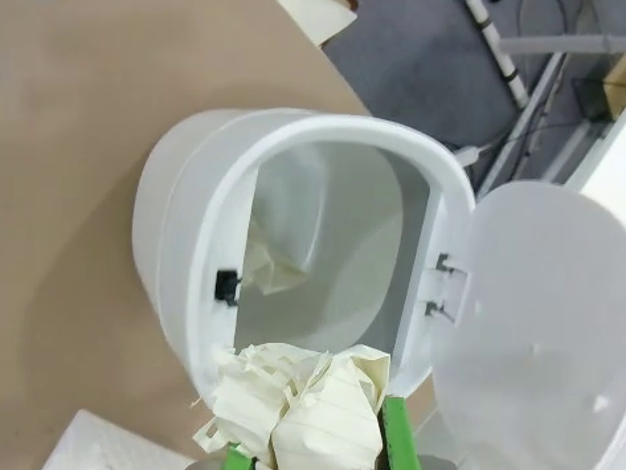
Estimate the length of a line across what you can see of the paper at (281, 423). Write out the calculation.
True span ≈ 4.3 cm
Edge pixels: (215, 403), (377, 452)
Apparent span = √((377 − 215)² + (452 − 403)²) = 169 px
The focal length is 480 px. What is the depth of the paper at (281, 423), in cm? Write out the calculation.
Distance from the camera = focal length × true span / apparent span = 480 × 4.3 / 169 = 12.2 cm
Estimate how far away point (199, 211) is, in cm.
15.1
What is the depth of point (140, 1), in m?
0.22
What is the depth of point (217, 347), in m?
0.17
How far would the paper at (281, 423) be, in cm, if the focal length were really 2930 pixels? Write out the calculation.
Distance from the camera = focal length × true span / apparent span = 2930 × 4.3 / 169 = 74.6 cm
